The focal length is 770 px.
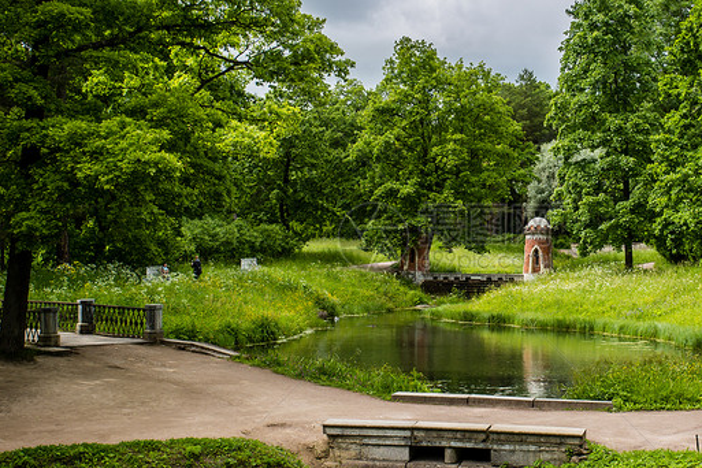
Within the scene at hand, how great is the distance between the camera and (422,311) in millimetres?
38482

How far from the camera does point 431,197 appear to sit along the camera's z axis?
152ft

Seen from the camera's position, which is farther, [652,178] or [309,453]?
[652,178]

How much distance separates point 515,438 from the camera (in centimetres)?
1050

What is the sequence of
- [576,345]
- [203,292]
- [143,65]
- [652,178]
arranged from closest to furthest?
[143,65] → [576,345] → [203,292] → [652,178]

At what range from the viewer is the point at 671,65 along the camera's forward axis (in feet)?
116

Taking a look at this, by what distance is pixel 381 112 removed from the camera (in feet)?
156

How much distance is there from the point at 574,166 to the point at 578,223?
304 cm

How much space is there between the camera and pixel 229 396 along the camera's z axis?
1600 cm

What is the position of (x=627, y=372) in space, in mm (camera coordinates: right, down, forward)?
(5934, 2994, 16003)

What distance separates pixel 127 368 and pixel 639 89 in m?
30.7

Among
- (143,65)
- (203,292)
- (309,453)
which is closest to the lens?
(309,453)

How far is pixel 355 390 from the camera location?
1626cm

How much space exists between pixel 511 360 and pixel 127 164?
11985 mm

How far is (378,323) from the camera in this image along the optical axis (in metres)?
33.2

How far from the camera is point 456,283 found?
44843 millimetres

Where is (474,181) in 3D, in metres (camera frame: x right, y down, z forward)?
(7.50, -3.21, 46.39)

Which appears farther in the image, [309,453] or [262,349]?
[262,349]

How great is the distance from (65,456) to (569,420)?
25.1ft

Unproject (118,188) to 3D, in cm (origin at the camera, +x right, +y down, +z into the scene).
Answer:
(-480, -95, 1681)

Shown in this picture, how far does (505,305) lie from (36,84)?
74.0 ft

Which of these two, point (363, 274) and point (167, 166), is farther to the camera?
point (363, 274)

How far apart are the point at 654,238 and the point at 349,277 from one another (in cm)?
1627
